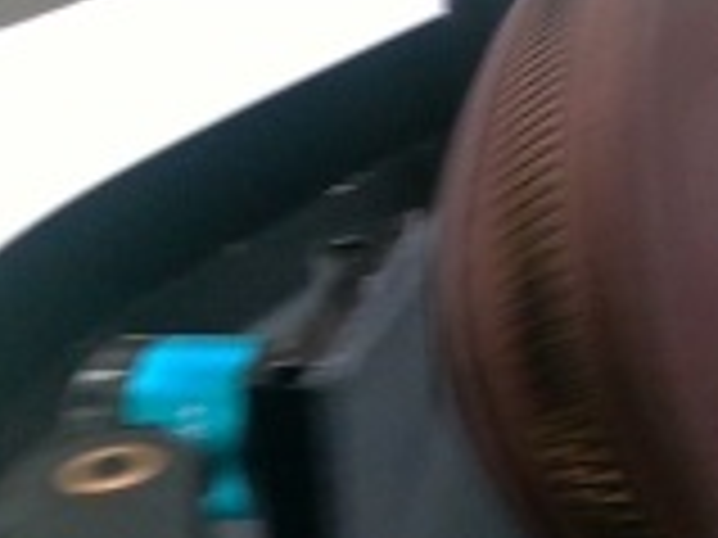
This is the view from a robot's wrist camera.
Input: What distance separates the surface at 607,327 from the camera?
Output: 7.9cm
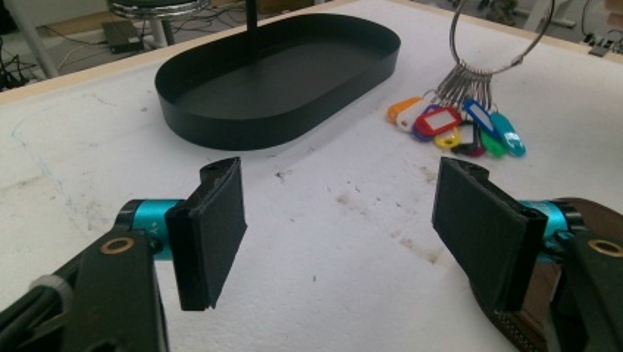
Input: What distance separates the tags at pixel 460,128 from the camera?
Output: 28.4cm
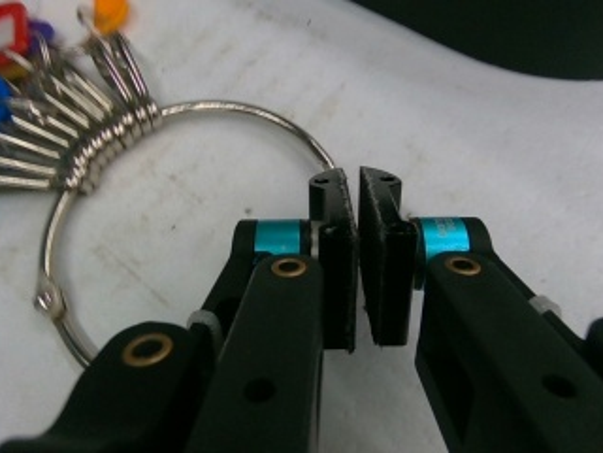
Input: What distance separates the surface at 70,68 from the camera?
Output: 13.4cm
